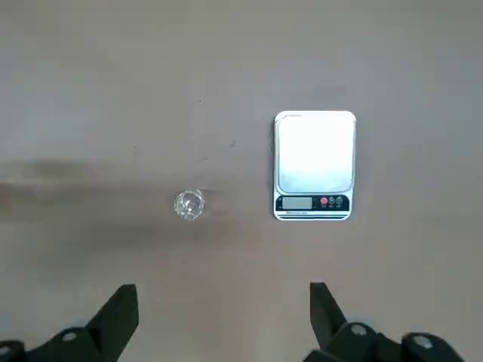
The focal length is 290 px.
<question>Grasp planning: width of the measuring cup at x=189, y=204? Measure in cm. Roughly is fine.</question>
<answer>6 centimetres</answer>
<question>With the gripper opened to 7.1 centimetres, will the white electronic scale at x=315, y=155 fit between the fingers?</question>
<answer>no</answer>
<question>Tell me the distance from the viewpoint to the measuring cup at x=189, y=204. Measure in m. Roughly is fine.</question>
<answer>0.57 metres</answer>
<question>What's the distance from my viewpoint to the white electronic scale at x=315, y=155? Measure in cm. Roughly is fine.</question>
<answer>53 centimetres</answer>
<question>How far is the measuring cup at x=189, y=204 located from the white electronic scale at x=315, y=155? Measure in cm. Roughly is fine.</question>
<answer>26 centimetres</answer>
